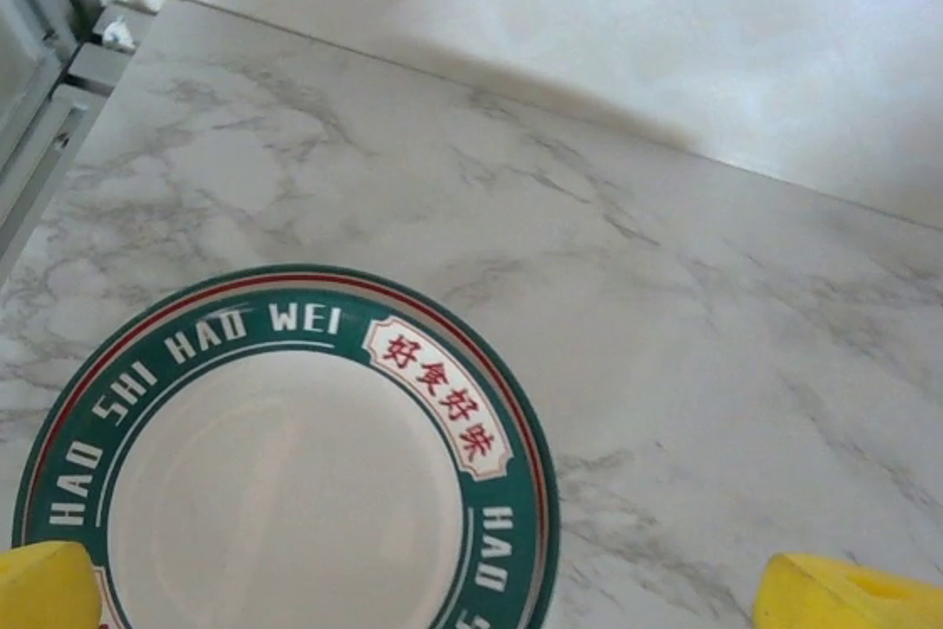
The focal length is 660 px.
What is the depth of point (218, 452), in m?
0.249
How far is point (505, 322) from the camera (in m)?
0.307
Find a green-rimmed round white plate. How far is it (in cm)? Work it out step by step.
Location: (291, 515)
Edges: (14, 525), (557, 525)
Span in the image = 557 - 14 = 543 px
Actual span ~ 19.6 cm
Distance from the camera = focal length * actual span / span in the image = 660 * 19.6 / 543 = 23.8 cm
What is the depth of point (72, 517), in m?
0.233
